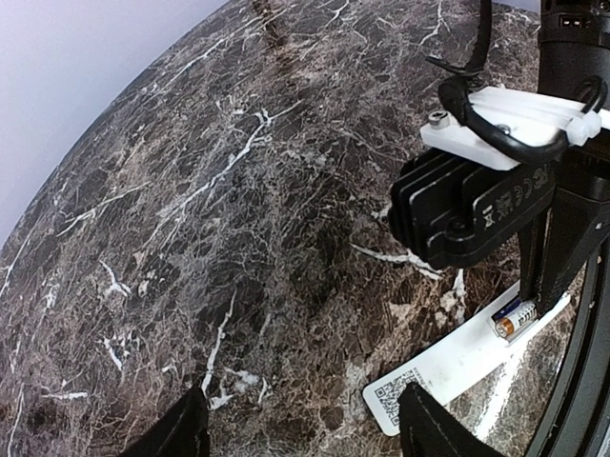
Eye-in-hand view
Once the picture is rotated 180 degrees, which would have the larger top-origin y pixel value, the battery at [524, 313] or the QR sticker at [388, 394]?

the battery

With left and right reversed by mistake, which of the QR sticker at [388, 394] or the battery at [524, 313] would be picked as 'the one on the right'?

the QR sticker

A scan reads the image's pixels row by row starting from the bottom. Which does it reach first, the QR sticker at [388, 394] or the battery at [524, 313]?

the QR sticker

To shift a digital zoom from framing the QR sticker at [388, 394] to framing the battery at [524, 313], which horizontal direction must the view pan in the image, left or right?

right

